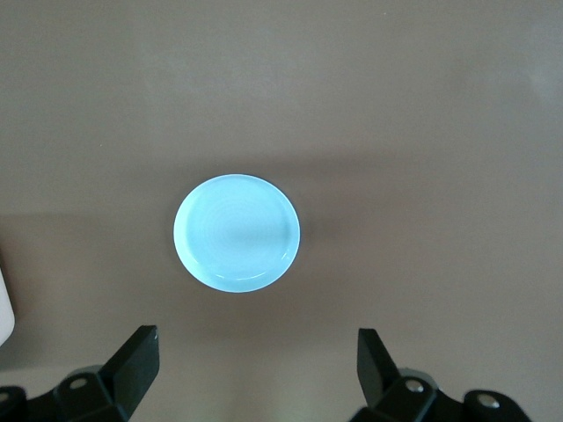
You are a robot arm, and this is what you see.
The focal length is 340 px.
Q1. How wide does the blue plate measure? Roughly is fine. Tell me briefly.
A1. 19 cm wide.

